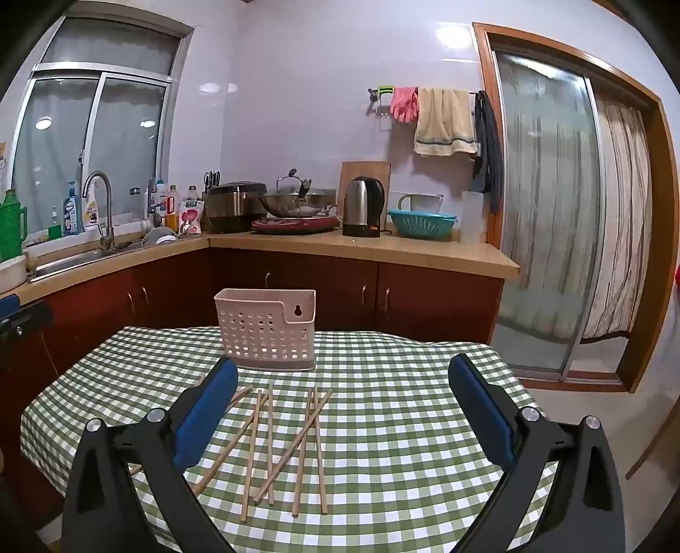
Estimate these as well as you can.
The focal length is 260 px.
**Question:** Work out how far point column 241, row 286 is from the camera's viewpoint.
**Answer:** 100.3cm

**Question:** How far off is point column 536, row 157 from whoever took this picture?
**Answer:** 107.5cm

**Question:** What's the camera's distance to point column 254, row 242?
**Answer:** 90.6cm

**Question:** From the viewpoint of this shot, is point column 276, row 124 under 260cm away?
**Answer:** yep

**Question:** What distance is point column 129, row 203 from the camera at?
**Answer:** 109.6cm

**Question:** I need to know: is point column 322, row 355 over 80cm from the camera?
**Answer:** nope

